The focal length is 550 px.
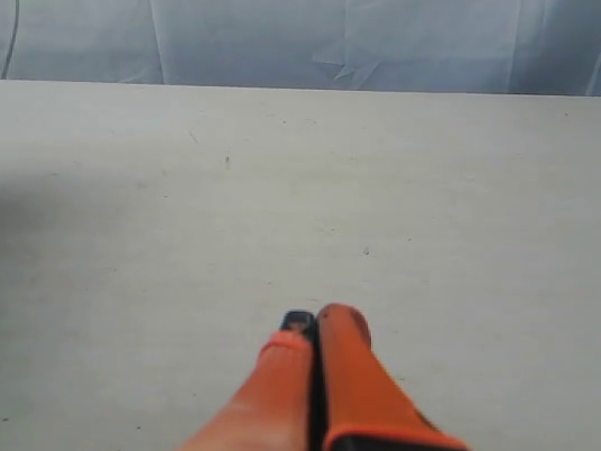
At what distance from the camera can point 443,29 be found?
0.706 m

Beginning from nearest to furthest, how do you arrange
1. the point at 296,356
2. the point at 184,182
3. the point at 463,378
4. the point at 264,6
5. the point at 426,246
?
the point at 296,356 < the point at 463,378 < the point at 426,246 < the point at 184,182 < the point at 264,6

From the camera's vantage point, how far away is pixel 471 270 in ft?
1.357

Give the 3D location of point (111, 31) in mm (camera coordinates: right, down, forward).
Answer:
(-251, -258, 742)

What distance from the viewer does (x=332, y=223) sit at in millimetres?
458

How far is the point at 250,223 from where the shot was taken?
0.456 meters

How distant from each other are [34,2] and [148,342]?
584 mm

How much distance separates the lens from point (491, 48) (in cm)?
71.9

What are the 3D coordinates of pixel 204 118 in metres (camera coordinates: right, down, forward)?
(-0.106, -0.119, 0.612)

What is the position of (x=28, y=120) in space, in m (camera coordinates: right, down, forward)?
(-0.287, -0.111, 0.597)

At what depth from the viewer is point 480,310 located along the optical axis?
0.381 metres

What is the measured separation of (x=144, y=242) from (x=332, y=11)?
0.422 m

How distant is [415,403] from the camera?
32.2 centimetres

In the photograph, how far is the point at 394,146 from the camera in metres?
0.568

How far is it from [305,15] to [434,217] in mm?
369

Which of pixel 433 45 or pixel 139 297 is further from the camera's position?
pixel 433 45

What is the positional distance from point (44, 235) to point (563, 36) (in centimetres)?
66.0

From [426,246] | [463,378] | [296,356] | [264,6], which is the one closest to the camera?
[296,356]

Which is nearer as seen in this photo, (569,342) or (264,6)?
(569,342)

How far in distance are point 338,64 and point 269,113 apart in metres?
0.170

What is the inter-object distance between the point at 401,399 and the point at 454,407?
261mm

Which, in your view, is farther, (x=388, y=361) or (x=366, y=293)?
(x=366, y=293)

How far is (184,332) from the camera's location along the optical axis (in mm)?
362
